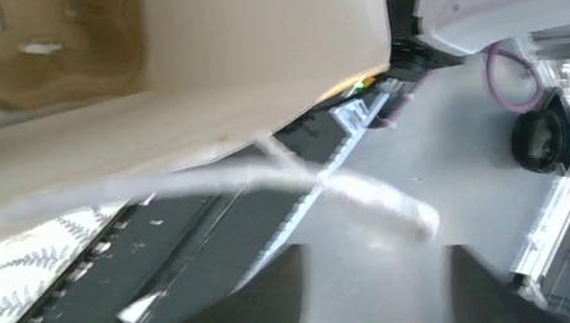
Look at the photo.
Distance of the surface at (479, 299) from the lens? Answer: 3.9 in
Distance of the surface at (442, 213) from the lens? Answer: 26.5 in
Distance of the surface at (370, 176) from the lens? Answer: 23.4 in
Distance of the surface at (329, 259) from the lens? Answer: 22.3 in
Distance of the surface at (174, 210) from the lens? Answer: 18.4 in
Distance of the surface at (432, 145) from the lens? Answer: 25.7 in
